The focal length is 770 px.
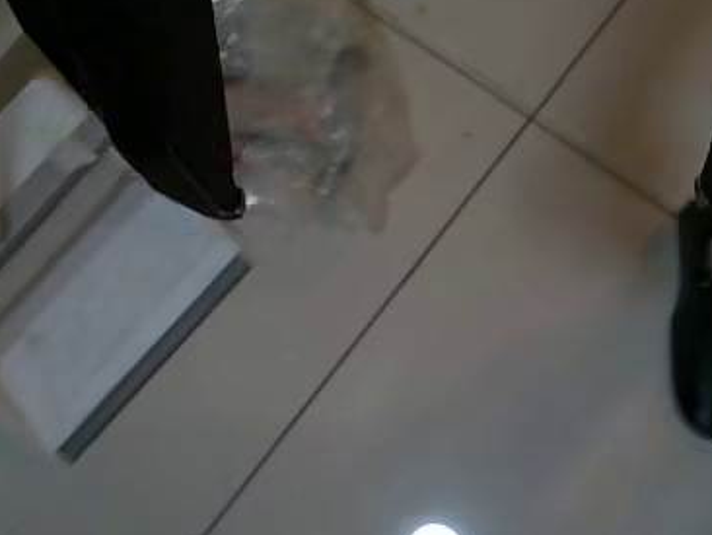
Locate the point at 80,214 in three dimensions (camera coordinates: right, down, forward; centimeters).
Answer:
(-20.6, -3.8, 59.0)

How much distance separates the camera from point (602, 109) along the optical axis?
2.000ft

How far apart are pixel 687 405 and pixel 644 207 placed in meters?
0.155

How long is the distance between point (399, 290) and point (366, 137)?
122 mm

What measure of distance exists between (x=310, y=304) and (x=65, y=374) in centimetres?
20.5

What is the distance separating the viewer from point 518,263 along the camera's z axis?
0.596 meters

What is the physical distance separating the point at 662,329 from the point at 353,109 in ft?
0.955

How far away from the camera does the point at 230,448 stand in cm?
60.5

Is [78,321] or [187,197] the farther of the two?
[78,321]

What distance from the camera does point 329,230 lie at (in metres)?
0.617

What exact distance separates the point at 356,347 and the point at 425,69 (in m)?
0.230

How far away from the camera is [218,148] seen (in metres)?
0.099

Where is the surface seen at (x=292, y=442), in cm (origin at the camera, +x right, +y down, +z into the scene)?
(-5.0, 13.7, 59.9)

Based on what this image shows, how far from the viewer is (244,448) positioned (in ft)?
1.980

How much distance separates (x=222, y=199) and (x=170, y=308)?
530mm

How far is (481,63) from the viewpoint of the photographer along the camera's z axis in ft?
2.054

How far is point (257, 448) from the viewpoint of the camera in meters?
0.602

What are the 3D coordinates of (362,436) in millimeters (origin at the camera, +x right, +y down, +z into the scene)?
(5, 132, 592)

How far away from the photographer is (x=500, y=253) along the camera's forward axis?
0.598 m

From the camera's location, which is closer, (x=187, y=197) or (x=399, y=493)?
(x=187, y=197)
